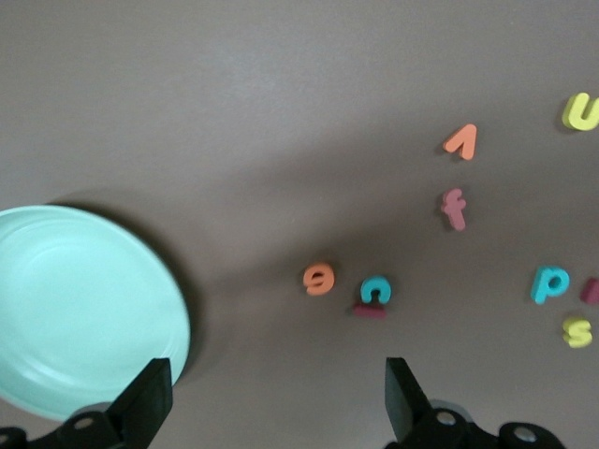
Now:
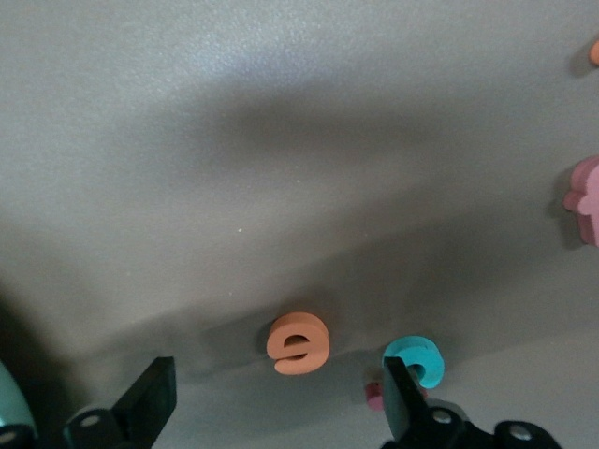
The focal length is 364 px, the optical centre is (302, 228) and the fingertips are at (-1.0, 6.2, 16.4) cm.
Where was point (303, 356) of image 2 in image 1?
[320, 284]
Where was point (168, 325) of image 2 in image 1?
[252, 267]
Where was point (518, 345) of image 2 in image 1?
[428, 281]
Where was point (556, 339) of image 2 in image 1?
[446, 278]
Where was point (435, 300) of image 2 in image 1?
[386, 256]
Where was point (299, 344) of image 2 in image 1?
[319, 278]
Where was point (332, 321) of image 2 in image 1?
[336, 267]
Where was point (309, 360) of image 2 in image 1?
[323, 287]
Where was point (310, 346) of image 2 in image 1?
[324, 279]
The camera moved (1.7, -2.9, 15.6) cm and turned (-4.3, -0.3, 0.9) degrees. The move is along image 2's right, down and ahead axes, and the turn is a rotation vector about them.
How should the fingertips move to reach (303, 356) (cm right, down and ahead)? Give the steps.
In image 1: (320, 284)
Lens distortion: small
Without the rotation = (320, 284) rotated by (4.3, 0.3, -0.9) degrees = (322, 256)
Shift in y = 256 - 356 = -100 px
Pixels from centre = 256 - 228 = 28 px
Depth = (focal length * move down - pixels from centre * move ahead) / shift = (364 * (-2.9) - 28 * 15.6) / (-100) = (-1055.6 - 436.8) / (-100) = -1492.4 / (-100) = 14.9 cm
Right of the camera = (x - centre x) * depth / focal length = (303 - 302) * 14.9 / 364 = 0.0 cm
Down from the camera = (y - centre y) * depth / focal length = (356 - 228) * 14.9 / 364 = 5.2 cm
From the fingertips = (right, down, depth) - fingertips = (0.0, 5.2, 14.9) - (-1.0, 6.2, 16.4) = (1.0, -1.0, -1.5) cm
Between the fingers? maybe
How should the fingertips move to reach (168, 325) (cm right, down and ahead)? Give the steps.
In image 1: (252, 267)
Lens distortion: small
Without the rotation = (252, 267) rotated by (4.3, 0.3, -0.9) degrees = (255, 240)
Shift in x = 255 - 168 = 87 px
Pixels from centre = 255 - 302 = -47 px
Depth = (focal length * move right - pixels from centre * move ahead) / shift = (364 * 1.7 - (-47) * 15.6) / 87 = (618.8 - (-733.2)) / 87 = 1352 / 87 = 15.5 cm
Right of the camera = (x - centre x) * depth / focal length = (168 - 302) * 15.5 / 364 = -5.7 cm
Down from the camera = (y - centre y) * depth / focal length = (325 - 228) * 15.5 / 364 = 4.1 cm
From the fingertips = (right, down, depth) - fingertips = (-5.7, 4.1, 15.5) - (-1.0, 6.2, 16.4) = (-4.7, -2.1, -0.9) cm
Between the fingers? no
